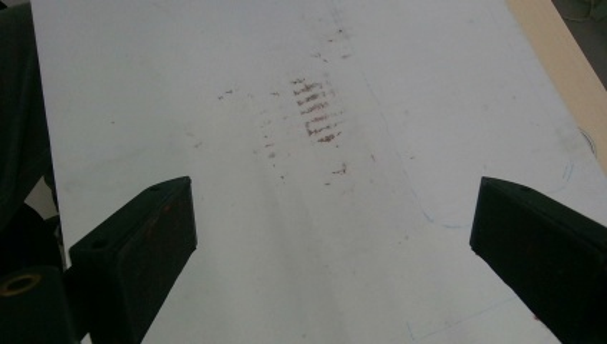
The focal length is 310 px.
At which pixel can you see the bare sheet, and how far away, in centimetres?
column 178, row 108, 29.4 centimetres

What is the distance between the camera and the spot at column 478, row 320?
Approximately 26.9 centimetres.

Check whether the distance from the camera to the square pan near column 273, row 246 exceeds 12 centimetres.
No square pan visible.

